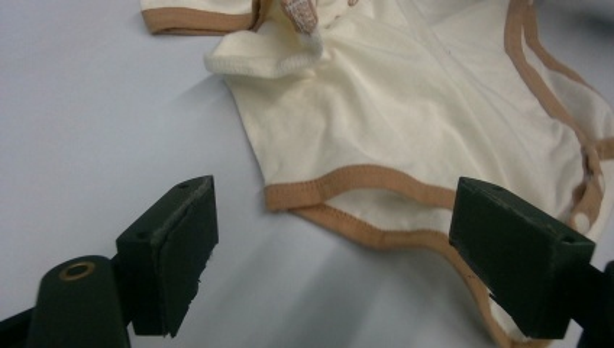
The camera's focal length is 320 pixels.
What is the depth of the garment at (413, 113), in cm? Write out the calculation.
Real size ≈ 22.8 cm
Endpoints: (251, 18), (603, 225)
Size in pixels = √((603 − 251)² + (225 − 18)²) = 408 px
Depth = focal length × real size ÷ size in pixels = 320 × 22.8 ÷ 408 = 17.9 cm
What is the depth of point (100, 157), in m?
0.140
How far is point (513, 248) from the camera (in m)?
0.074
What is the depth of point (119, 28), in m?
0.186
